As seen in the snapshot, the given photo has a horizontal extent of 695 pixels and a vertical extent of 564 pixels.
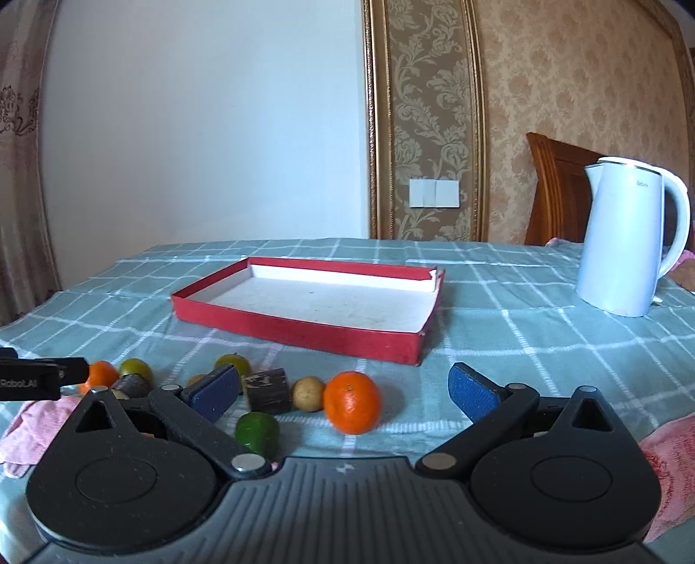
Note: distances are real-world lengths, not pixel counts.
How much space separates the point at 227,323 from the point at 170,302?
0.534 ft

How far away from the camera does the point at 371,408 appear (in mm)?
206

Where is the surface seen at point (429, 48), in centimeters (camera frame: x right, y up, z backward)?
(27.5, 77.6, -80.9)

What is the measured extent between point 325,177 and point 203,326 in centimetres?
74.5

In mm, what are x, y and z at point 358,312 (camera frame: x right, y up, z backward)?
(17, -28, -404)

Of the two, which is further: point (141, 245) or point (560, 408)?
point (141, 245)

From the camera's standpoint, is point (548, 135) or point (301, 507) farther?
point (548, 135)

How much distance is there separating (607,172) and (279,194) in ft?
2.928

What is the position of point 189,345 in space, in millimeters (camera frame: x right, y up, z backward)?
(-176, -64, -335)

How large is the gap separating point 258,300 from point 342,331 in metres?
0.185

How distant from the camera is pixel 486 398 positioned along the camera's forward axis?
97 mm

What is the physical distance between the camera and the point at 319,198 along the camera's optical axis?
3.328 ft

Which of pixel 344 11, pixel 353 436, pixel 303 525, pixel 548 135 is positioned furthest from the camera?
pixel 548 135

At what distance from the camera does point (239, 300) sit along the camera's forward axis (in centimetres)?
45.1

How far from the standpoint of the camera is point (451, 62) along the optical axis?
2.734 ft

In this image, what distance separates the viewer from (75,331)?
0.354 meters

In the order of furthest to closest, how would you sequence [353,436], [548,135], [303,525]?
[548,135]
[353,436]
[303,525]

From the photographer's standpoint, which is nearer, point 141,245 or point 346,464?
point 346,464

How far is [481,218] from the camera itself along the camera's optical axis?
1032mm

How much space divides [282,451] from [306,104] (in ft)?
3.245

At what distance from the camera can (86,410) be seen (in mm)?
62

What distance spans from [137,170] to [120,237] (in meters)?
0.249

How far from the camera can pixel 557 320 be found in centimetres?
36.1
